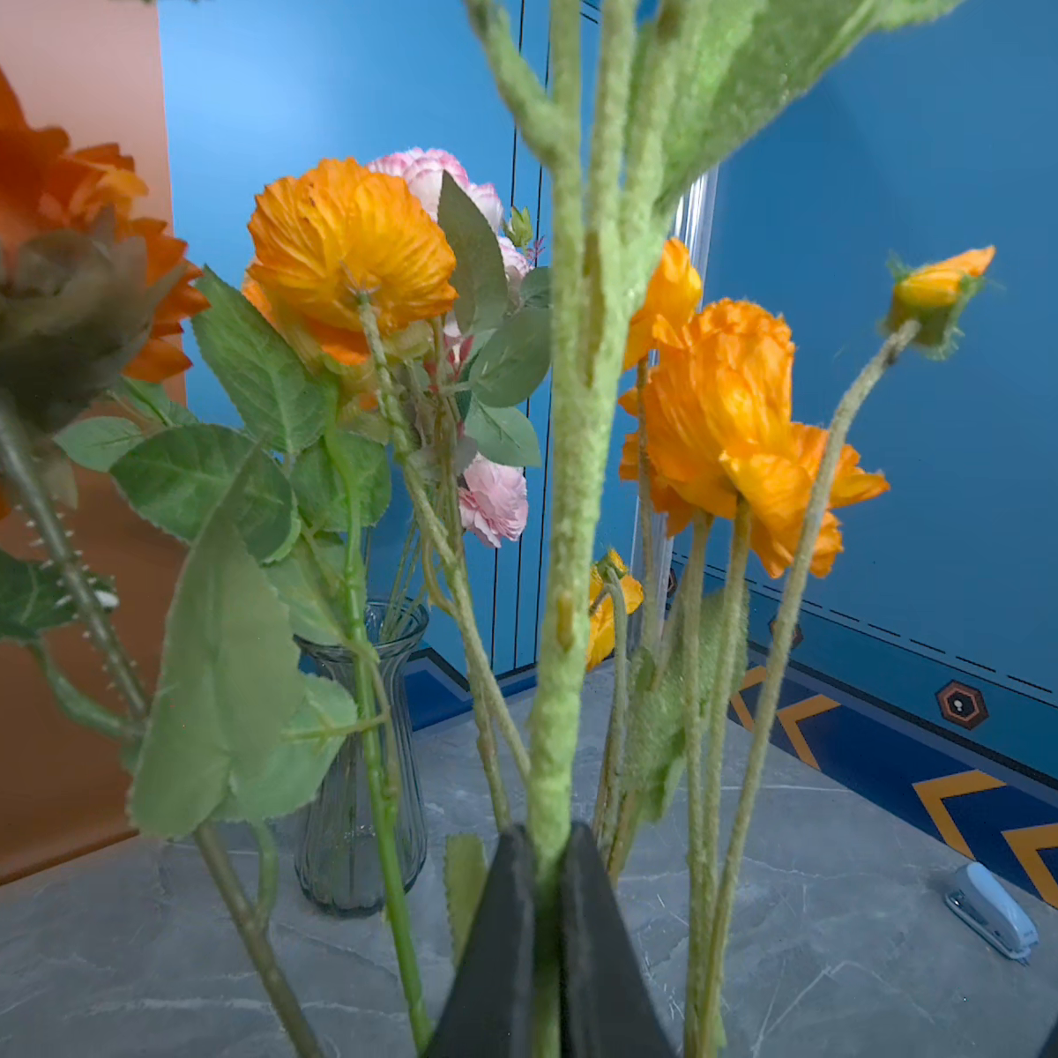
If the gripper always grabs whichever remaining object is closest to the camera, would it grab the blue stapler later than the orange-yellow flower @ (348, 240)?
yes
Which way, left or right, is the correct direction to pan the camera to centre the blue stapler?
right
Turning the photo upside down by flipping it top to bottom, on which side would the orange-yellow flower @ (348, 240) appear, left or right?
left
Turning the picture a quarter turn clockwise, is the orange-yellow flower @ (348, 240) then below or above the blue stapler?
above
